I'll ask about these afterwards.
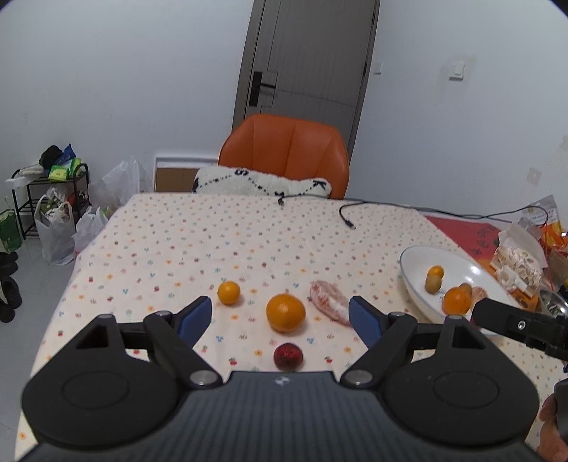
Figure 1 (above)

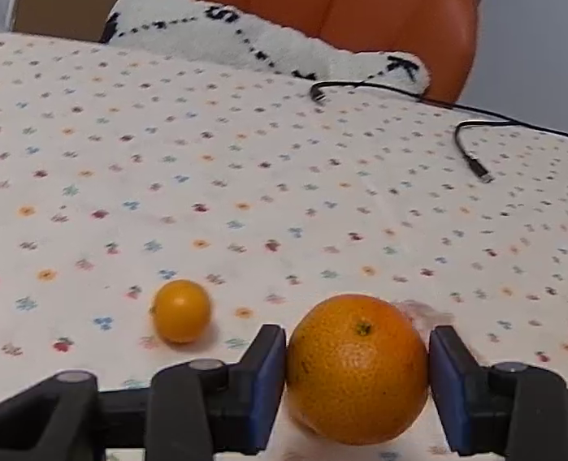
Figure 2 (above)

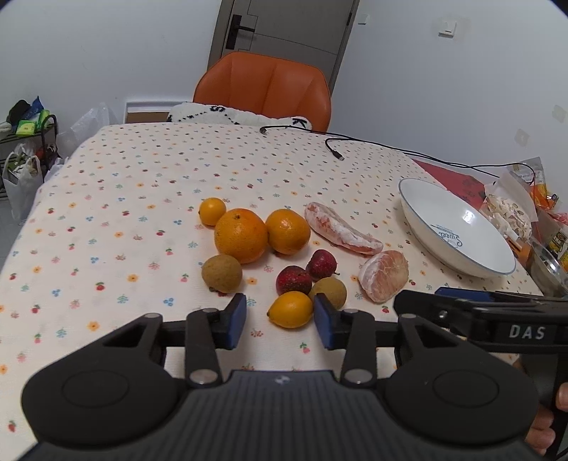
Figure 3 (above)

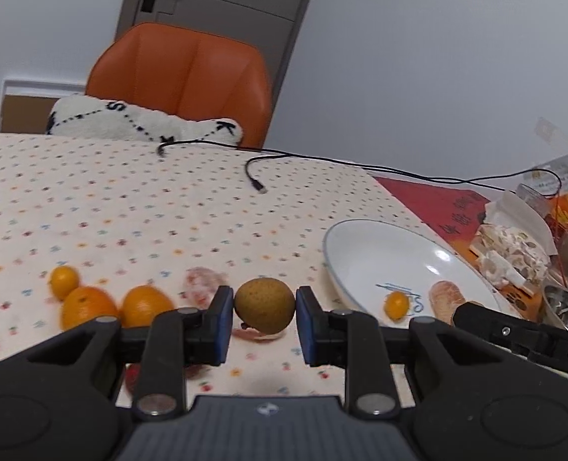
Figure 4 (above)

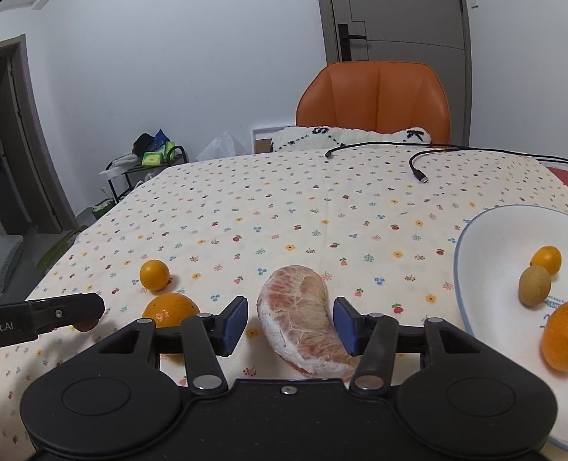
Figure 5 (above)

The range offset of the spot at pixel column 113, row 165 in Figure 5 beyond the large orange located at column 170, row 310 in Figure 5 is 149.9 cm.
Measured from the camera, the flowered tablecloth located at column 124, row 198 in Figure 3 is 23.1 cm away.
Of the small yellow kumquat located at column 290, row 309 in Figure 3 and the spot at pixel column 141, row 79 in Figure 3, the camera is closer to the small yellow kumquat located at column 290, row 309 in Figure 3.
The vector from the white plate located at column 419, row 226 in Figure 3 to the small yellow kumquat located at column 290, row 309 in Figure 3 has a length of 18.8 cm.
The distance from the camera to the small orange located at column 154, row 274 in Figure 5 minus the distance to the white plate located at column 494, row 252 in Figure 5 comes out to 4.2 cm.
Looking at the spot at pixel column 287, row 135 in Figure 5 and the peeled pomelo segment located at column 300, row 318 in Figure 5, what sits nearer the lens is the peeled pomelo segment located at column 300, row 318 in Figure 5.
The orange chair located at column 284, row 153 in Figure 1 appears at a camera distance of 96.6 cm.
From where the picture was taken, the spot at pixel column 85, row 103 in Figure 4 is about 74.6 cm away.
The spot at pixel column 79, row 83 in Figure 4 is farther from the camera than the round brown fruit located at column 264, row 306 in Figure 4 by 122.7 cm.
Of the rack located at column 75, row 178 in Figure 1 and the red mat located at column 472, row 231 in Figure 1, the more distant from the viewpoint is the rack.
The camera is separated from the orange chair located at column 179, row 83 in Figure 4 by 89.2 cm.
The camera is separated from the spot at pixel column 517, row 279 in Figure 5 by 14.4 cm.
